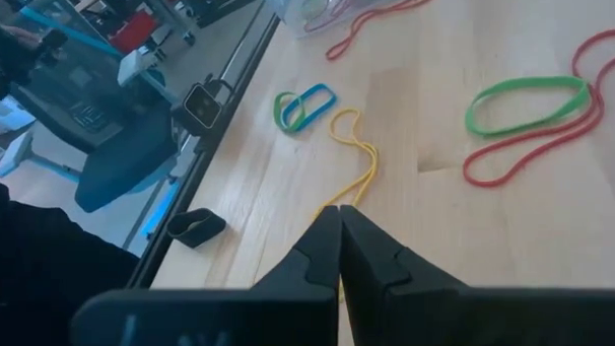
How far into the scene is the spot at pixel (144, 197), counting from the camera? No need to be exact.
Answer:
214 cm
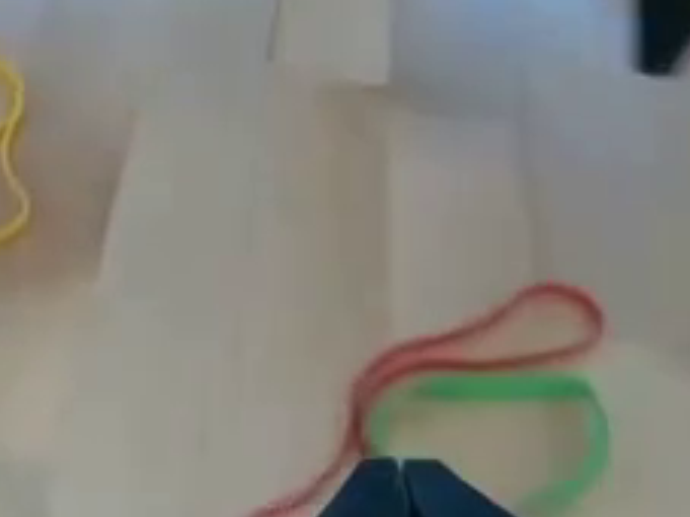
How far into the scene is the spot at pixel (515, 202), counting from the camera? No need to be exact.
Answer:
35 cm
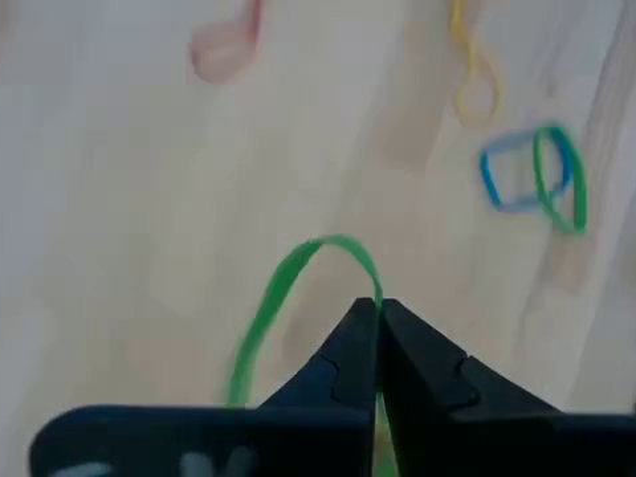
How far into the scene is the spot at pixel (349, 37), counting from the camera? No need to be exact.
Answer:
28 cm
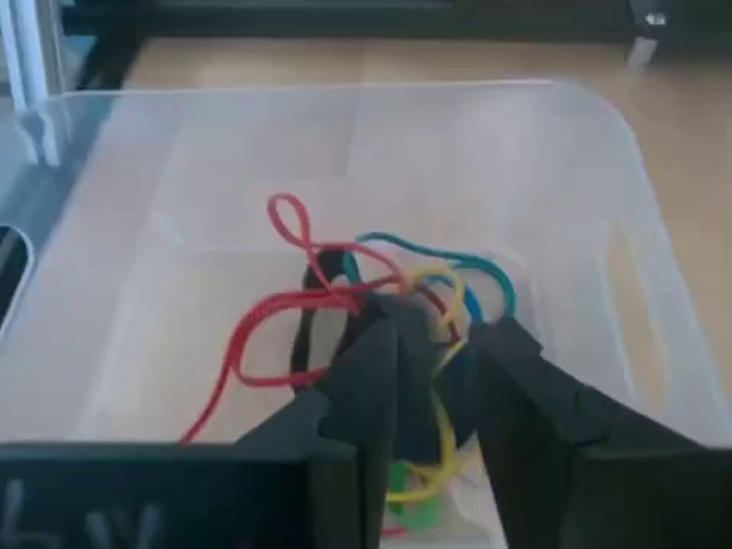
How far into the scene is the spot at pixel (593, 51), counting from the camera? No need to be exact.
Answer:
28 cm
